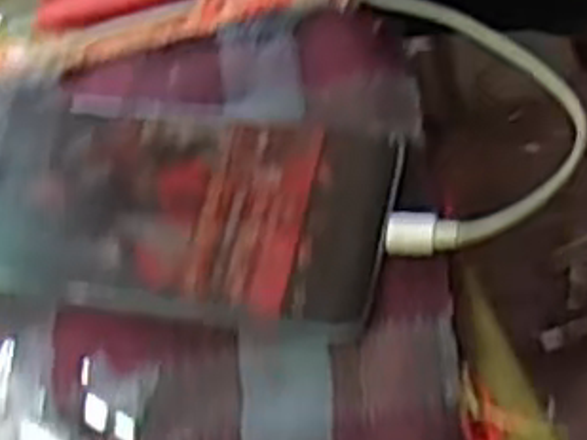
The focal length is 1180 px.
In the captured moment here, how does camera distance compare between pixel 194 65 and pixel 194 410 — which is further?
pixel 194 65

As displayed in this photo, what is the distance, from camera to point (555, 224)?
3.908 ft

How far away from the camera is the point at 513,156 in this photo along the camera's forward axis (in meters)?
1.196

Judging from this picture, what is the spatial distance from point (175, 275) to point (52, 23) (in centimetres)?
13.8

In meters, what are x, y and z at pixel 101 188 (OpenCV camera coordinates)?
(-0.066, -0.011, 0.415)

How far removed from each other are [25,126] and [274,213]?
10.6 cm

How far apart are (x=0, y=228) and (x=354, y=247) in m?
0.123

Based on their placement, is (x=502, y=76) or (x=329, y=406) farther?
(x=502, y=76)

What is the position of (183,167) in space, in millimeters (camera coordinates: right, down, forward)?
(-38, -18, 408)

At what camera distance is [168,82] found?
0.434 meters

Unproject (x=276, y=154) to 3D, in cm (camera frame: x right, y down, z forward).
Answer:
(-0.6, -2.2, 39.9)

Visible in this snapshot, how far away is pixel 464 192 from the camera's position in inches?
46.84

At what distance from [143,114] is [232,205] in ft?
0.181

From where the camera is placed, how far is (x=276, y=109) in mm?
411

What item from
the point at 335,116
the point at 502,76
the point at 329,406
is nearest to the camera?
the point at 329,406

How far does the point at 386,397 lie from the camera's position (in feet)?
1.180

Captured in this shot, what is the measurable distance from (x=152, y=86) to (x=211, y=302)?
94 millimetres

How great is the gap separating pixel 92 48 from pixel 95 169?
60 millimetres

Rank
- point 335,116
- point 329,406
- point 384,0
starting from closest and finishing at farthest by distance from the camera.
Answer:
point 329,406 < point 335,116 < point 384,0

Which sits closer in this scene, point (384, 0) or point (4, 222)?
point (4, 222)

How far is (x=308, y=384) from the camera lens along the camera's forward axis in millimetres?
366

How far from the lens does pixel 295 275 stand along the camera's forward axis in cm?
38.1

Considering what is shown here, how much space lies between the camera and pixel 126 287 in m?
0.395
